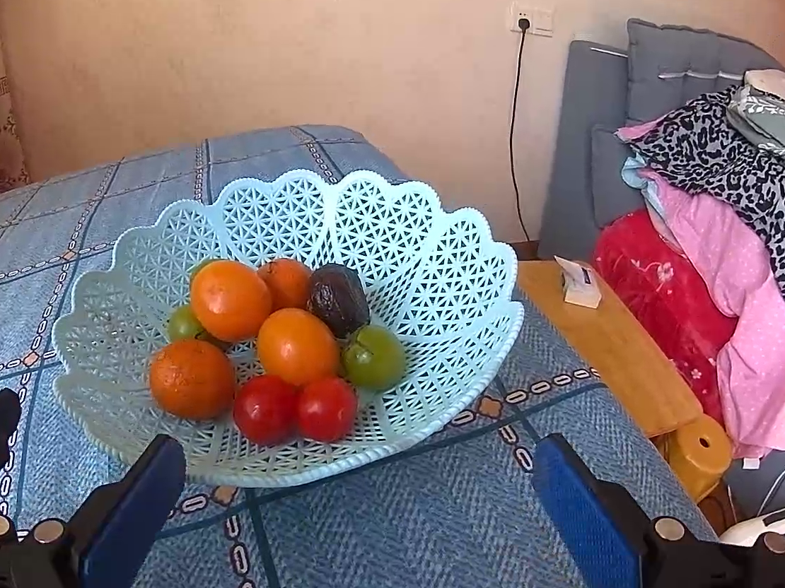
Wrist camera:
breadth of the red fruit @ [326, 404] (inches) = 0.9
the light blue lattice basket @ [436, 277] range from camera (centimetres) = 23.3
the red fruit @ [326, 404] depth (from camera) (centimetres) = 16.9
